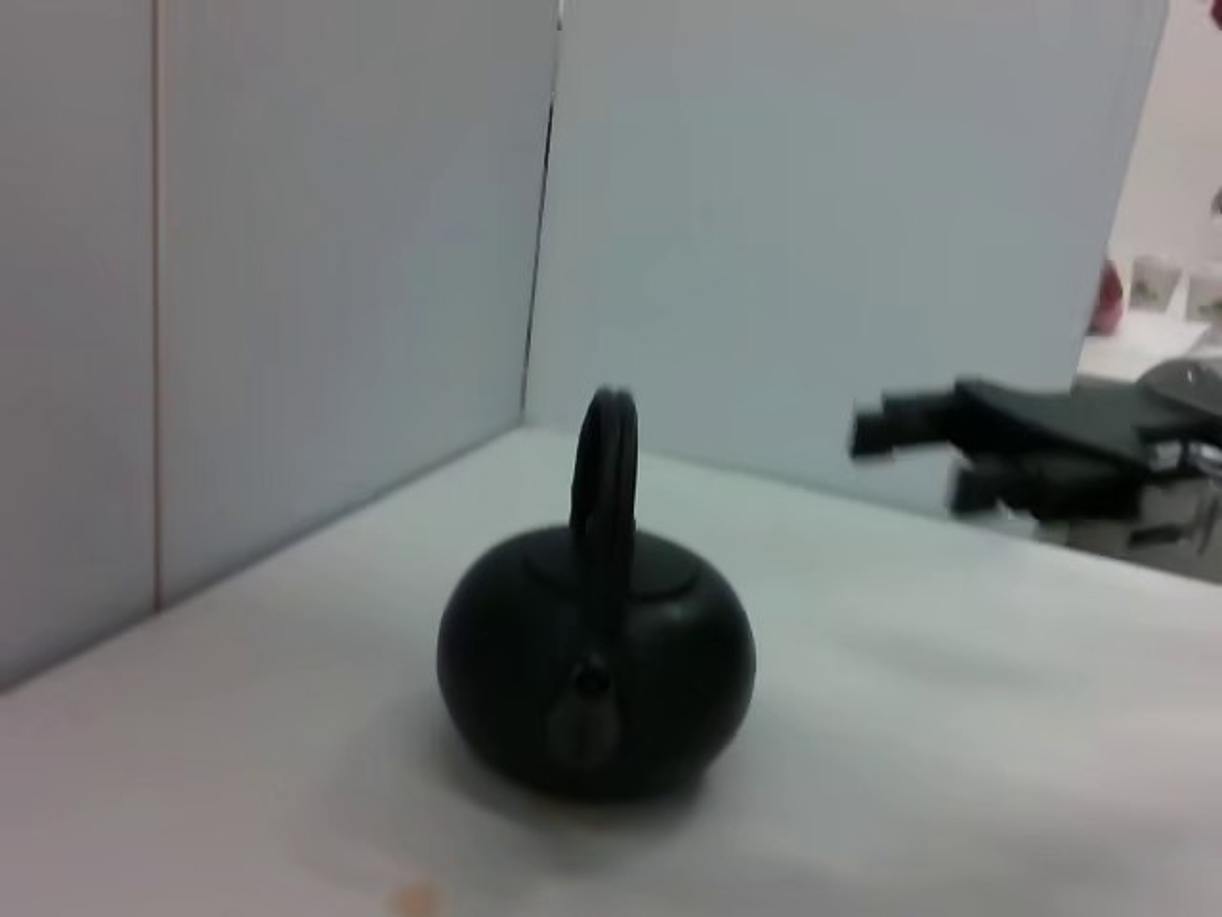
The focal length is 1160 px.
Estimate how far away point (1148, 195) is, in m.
2.105
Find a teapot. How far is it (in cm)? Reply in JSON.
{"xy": [596, 648], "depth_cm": 40.5}
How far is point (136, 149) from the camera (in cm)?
48.7
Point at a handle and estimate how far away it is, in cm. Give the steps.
Location: (600, 520)
Opposite edges: (599, 567), (608, 389)
Size in pixels = √((608 - 599)² + (567 - 389)²) = 178 px
Real size ≈ 6.6 cm
Distance = focal length × real size / size in pixels = 1160 × 6.6 / 178 = 43.0 cm
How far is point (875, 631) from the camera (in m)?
0.633
